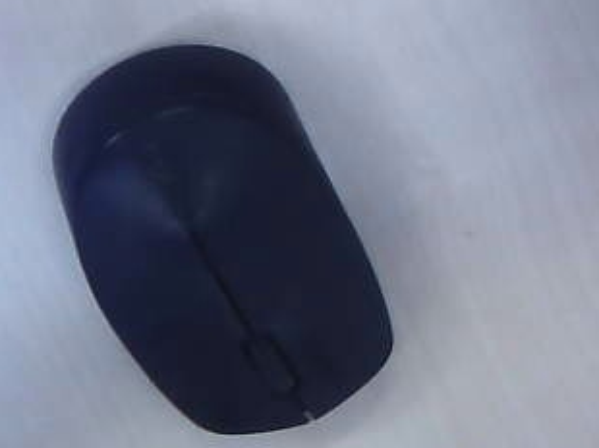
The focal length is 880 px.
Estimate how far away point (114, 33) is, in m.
0.211
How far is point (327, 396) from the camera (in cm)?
21.5
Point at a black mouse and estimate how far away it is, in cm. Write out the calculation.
Location: (228, 271)
Edge pixels: (123, 61), (304, 422)
Size in the image = sqrt((304 - 123)^2 + (422 - 61)^2) = 404 px
Real size ≈ 9.7 cm
Distance from the camera = focal length * real size / size in the image = 880 * 9.7 / 404 = 21.1 cm
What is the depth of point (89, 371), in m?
0.238
